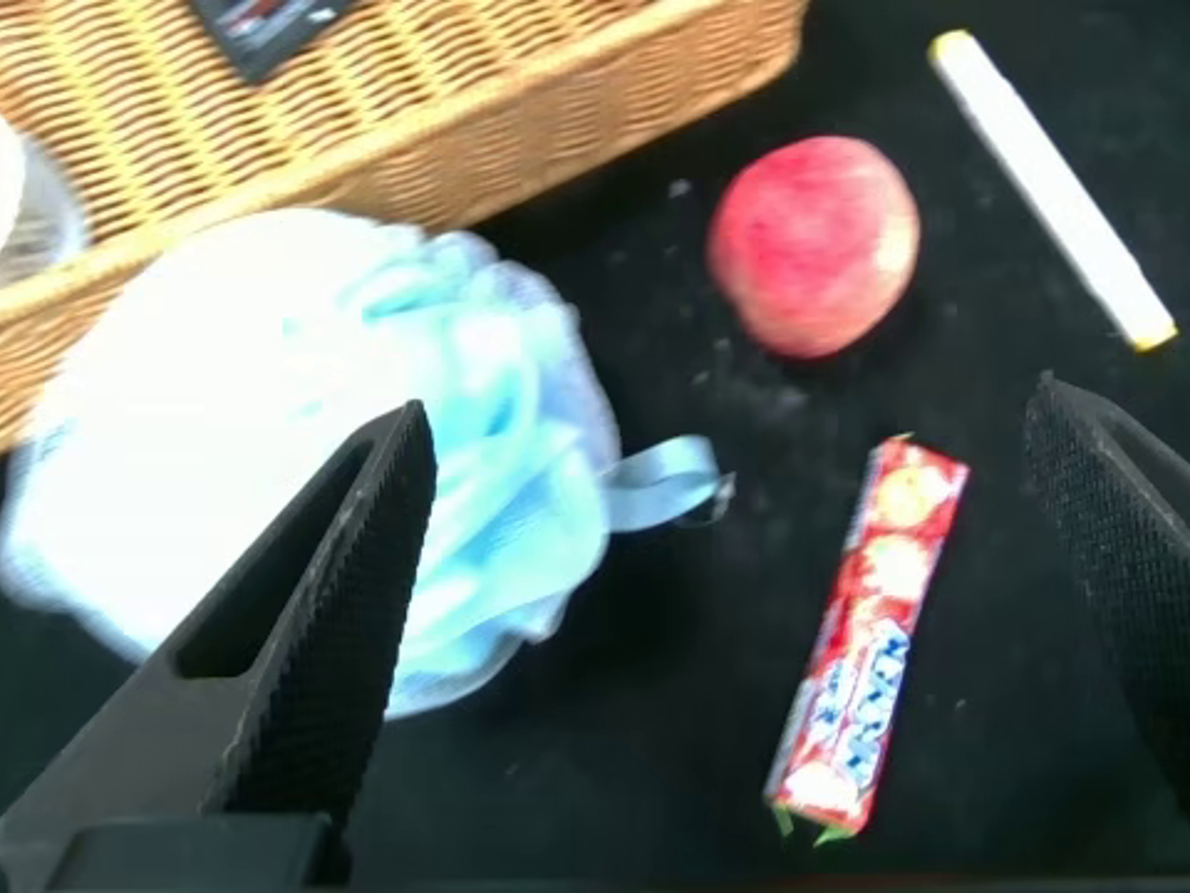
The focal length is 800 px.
gripper aperture needed for the red Hi-Chew candy bar?
-> 29 mm
